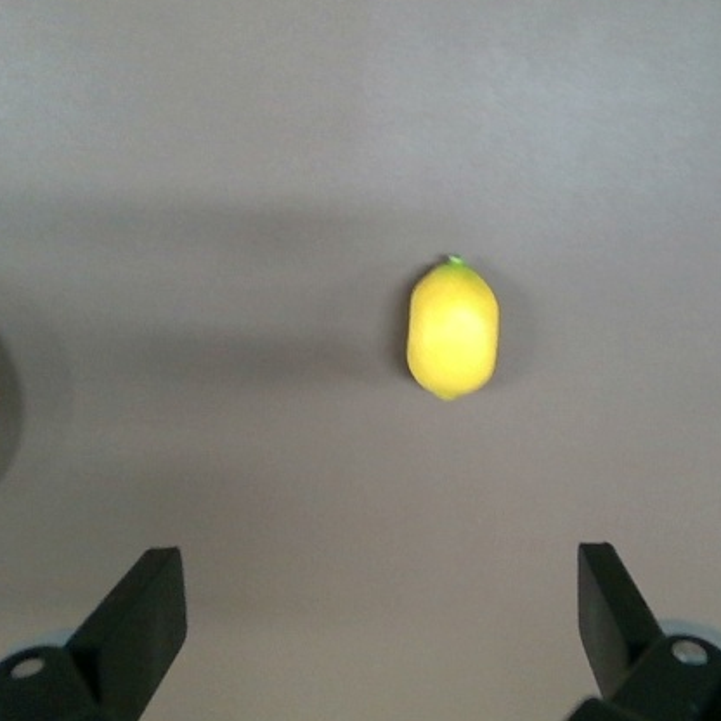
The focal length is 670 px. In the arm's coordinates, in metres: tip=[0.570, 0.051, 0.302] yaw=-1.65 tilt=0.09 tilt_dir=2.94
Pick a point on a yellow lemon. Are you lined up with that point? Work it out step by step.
Yellow lemon: at (454, 311)
Spot straight below the gripper: (410, 319)
Gap right in the picture: about 0.027 m
Gap up in the picture: about 0.008 m
Picture right, in the arm's axes = (cos(yaw), sin(yaw)) = (cos(-1.65), sin(-1.65)) = (-0.079, -0.997)
Picture up, in the arm's axes = (-sin(yaw), cos(yaw)) = (0.997, -0.079)
Move = gap right * picture right + gap up * picture up = 0.027 * (-0.079, -0.997) + 0.008 * (0.997, -0.079) = (0.006, -0.028) m
Goal = tip + move = (0.570, 0.051) + (0.006, -0.028) = (0.576, 0.023) m
Distance to move = sqrt(0.006^2 + (-0.028)^2) = 0.029 m
Lined up (within 0.02 m)? 0.029 >= 0.02, so no
